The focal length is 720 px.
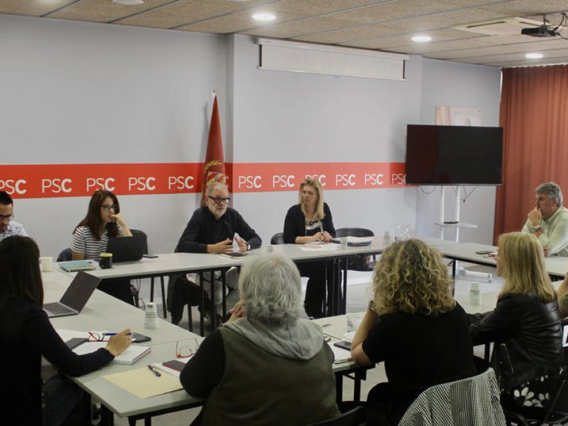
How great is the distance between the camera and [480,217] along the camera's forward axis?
9.12 metres

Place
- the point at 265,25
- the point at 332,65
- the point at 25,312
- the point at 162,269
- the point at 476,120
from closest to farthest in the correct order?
the point at 25,312 < the point at 162,269 < the point at 265,25 < the point at 332,65 < the point at 476,120

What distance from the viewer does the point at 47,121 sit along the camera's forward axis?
6.14 meters

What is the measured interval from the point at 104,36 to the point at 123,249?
7.38 feet

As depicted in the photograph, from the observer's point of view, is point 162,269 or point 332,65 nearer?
point 162,269

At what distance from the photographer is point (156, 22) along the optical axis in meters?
6.16

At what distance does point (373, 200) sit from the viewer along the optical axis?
8.07m

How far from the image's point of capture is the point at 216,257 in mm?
5259

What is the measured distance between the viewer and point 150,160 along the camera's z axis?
668 centimetres

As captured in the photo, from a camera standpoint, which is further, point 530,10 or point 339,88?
point 339,88

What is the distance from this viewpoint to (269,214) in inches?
287

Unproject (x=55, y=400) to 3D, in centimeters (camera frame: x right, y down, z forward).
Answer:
(-89, 73, 285)

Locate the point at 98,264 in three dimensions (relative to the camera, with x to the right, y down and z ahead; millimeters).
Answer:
(-1259, 349, 4918)

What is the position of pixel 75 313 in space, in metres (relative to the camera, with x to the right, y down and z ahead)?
(-1.05, 0.51, 3.69)

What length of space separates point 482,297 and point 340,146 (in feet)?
12.4

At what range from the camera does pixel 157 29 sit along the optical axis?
6.54 metres

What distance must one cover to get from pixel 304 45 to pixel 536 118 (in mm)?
3362

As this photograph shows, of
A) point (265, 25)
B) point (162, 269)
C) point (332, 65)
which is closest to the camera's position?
point (162, 269)

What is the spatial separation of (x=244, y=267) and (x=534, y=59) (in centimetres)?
647

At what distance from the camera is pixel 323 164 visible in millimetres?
7604

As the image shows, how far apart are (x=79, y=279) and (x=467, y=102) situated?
622 centimetres

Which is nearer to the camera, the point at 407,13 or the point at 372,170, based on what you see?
the point at 407,13

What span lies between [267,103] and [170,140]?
41.4 inches
